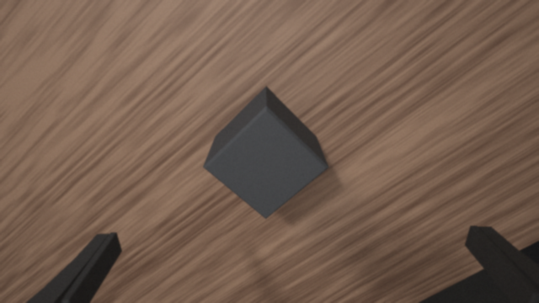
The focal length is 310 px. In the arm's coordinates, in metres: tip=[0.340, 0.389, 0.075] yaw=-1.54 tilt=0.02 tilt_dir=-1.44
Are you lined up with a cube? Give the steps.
Cube: at (265, 154)
Spot straight below the gripper: (282, 163)
Error right in the image ~ -0.008 m
Error up in the image ~ 0.005 m
Image right, in the arm's axes = (cos(yaw), sin(yaw)) = (cos(-1.54), sin(-1.54)) = (0.031, -1.000)
Image up, in the arm's axes = (-sin(yaw), cos(yaw)) = (1.000, 0.031)
Move = error right * image right + error up * image up = -0.008 * (0.031, -1.000) + 0.005 * (1.000, 0.031) = (0.005, 0.008) m
Target = tip + move = (0.340, 0.389) + (0.005, 0.008) = (0.345, 0.397) m
Distance to move = sqrt(0.005**2 + 0.008**2) = 0.009 m
Lined up (within 0.02 m)? 0.009 < 0.02, so yes
